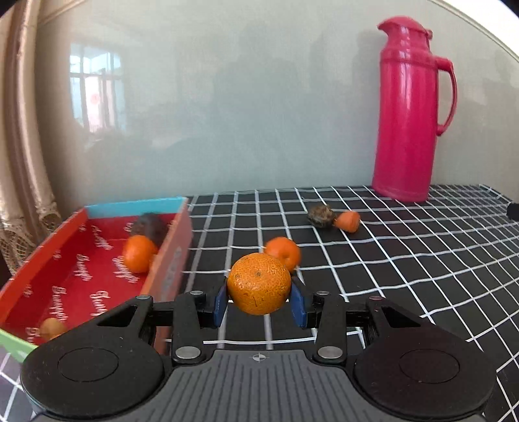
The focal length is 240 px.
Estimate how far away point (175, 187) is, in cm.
50.9
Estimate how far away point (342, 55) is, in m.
0.399
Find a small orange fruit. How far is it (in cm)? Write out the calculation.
Pixel: (285, 249)
Edges: (270, 240), (299, 262)
Span in the image = √((299 − 270)² + (262 − 240)²) = 36 px
Actual span ≈ 3.9 cm
Distance = focal length × actual span / span in the image = 240 × 3.9 / 36 = 26.0 cm
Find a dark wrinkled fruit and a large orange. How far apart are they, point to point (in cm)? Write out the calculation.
Dark wrinkled fruit: at (321, 216), depth ≈ 33.7 cm
Large orange: at (258, 280), depth ≈ 11.8 cm
Difference across the image ≈ 9.6 cm
Depth difference = 33.7 − 11.8 = 21.9 cm
Straight-line distance = √(difference across the image² + depth difference²) = √(9.6² + 21.9²) = 23.9 cm
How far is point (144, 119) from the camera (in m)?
0.436
